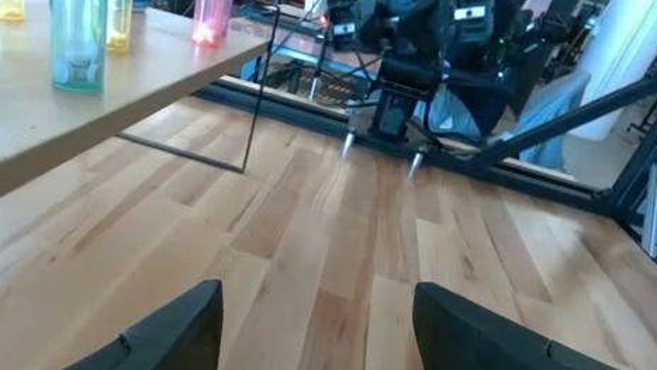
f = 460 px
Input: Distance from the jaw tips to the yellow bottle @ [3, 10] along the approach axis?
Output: 0.221 m
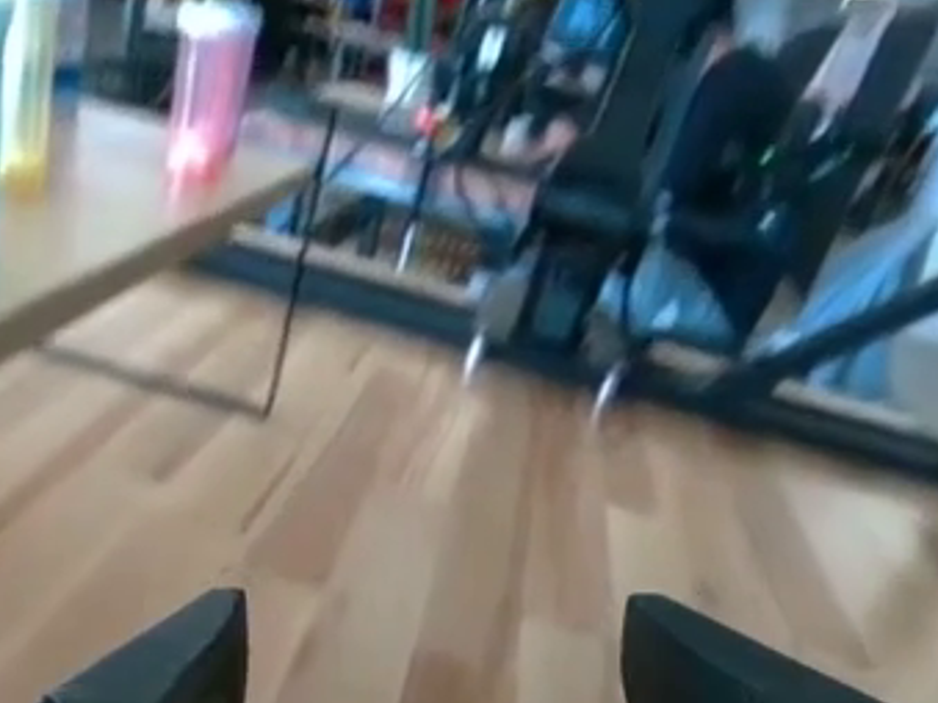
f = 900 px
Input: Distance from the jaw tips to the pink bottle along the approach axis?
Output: 0.283 m
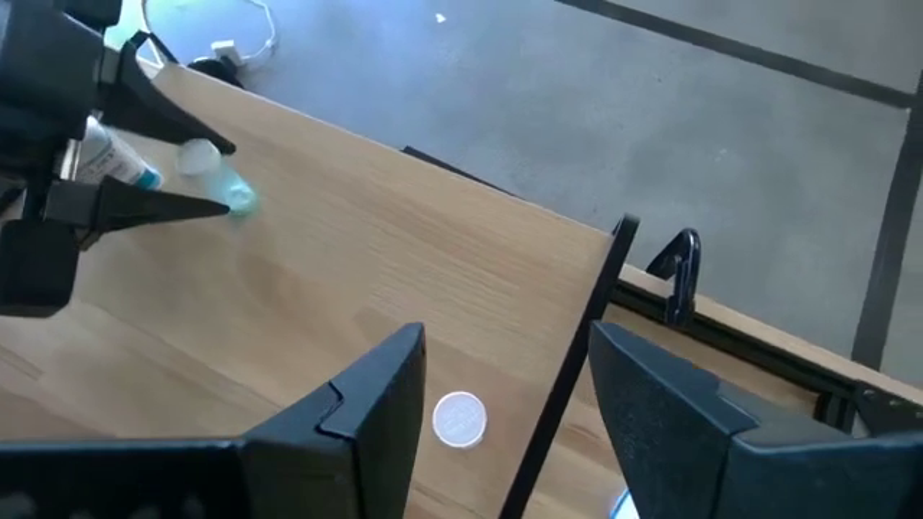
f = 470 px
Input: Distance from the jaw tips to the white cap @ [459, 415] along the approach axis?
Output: 0.092 m
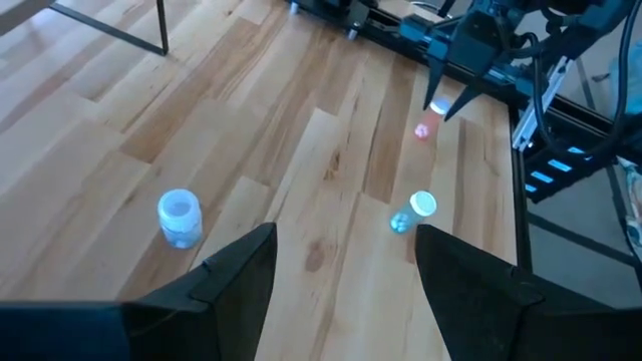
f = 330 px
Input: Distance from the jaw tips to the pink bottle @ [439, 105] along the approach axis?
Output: 0.346 m
